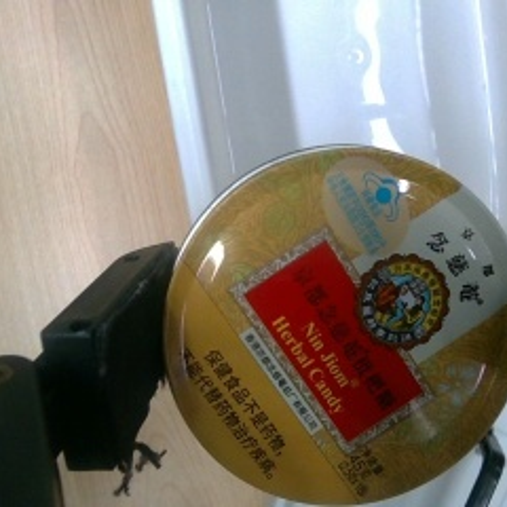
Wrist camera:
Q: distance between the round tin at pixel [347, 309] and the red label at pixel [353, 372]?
1.2cm
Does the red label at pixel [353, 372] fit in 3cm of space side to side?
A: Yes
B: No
A
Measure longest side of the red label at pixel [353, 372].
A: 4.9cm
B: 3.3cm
B
